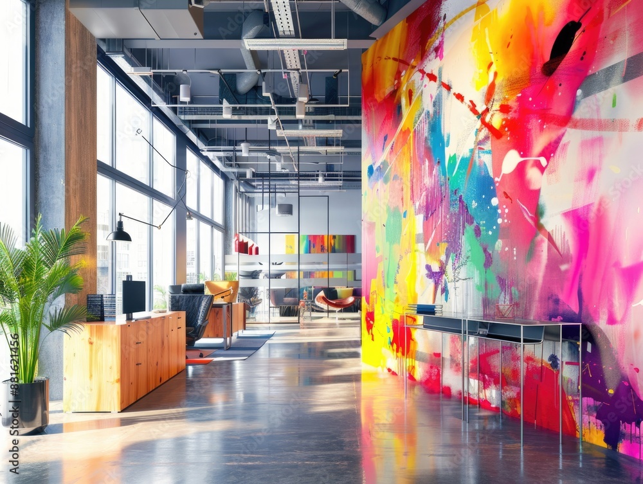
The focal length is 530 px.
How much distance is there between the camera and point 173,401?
511cm

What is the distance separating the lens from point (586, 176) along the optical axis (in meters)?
3.95

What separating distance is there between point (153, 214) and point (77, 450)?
6.25 m

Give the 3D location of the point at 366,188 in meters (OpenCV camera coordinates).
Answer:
(0.63, -0.75, 7.49)

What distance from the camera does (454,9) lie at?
18.0 ft

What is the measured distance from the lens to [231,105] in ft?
30.0

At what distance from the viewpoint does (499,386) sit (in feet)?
15.3

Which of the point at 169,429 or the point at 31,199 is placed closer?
the point at 169,429

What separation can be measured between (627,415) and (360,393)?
8.37 feet

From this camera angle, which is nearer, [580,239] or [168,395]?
[580,239]

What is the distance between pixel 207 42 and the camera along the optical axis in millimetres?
7332

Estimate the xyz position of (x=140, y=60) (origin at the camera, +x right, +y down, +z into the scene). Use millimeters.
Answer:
(-2831, -2847, 8336)

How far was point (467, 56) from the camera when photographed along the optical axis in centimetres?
529

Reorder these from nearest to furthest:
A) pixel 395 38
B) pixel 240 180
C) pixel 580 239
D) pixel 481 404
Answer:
pixel 580 239 < pixel 481 404 < pixel 395 38 < pixel 240 180

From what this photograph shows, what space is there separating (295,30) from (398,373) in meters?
4.86

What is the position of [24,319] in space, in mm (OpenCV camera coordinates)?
(-2341, 614, 4203)

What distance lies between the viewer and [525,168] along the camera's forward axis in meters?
4.49

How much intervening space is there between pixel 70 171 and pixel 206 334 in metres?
4.89

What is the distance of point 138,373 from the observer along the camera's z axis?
5164mm

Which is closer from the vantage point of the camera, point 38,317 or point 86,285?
point 38,317

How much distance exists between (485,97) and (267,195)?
1400cm

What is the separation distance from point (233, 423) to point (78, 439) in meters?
1.15

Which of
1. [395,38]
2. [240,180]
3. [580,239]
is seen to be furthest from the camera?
[240,180]
